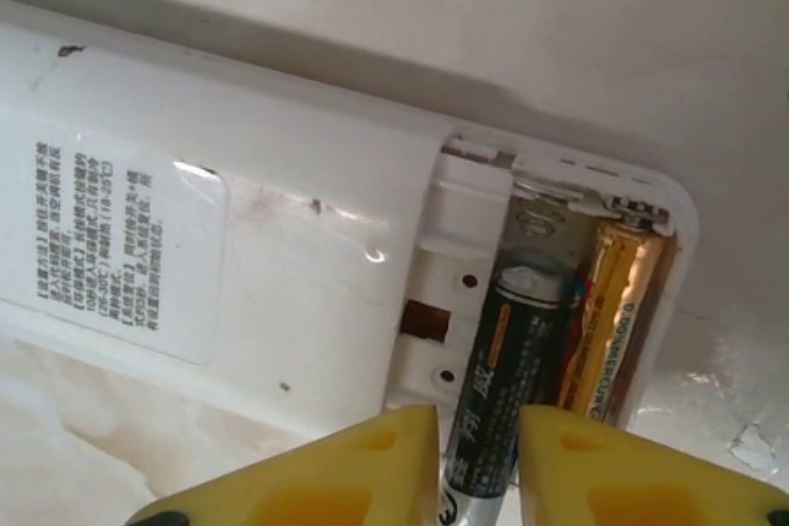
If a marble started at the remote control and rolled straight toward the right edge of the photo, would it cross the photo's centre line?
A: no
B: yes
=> B
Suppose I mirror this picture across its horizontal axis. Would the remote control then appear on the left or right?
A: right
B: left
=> B
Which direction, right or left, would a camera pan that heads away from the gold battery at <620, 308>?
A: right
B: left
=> B
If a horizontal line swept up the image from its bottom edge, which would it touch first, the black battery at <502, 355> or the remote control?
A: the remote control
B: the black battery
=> B
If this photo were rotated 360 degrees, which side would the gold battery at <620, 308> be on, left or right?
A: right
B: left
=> A
